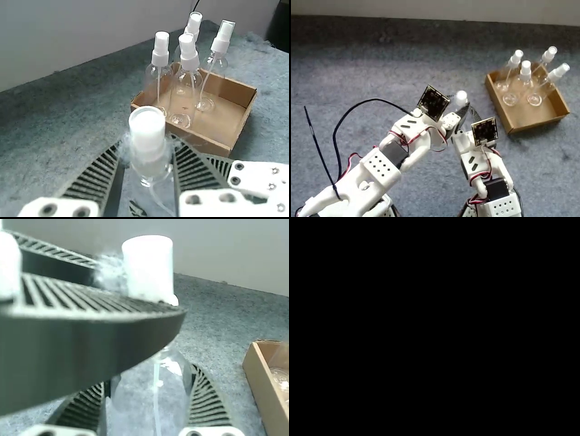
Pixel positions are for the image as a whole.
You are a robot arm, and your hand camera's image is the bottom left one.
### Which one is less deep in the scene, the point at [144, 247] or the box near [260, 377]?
The point at [144, 247]

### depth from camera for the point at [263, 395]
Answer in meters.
Around 0.205 meters

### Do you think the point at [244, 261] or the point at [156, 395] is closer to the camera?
The point at [156, 395]

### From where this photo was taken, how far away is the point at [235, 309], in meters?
Around 0.355 meters

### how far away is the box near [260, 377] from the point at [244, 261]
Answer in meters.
Around 0.261 meters

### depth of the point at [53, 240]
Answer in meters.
Around 0.536 meters

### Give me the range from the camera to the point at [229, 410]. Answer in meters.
Around 0.083 meters

